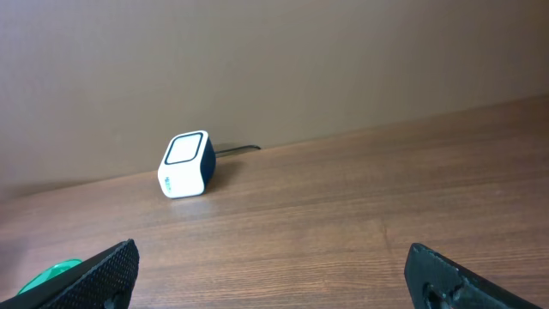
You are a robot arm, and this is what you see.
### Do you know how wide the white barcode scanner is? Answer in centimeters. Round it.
11 centimeters wide.

